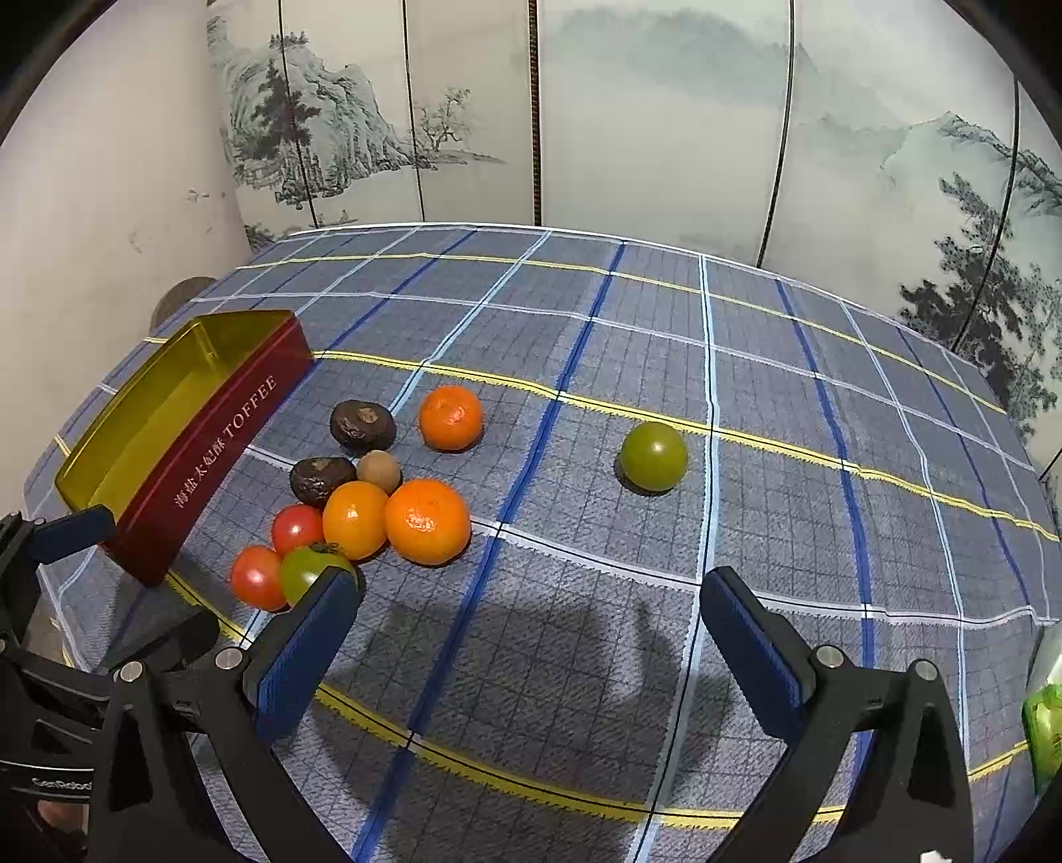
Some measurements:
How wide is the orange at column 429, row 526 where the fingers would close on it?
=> around 0.039 m
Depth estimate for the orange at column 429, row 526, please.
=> around 0.172 m
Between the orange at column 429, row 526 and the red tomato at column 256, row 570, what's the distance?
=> around 0.090 m
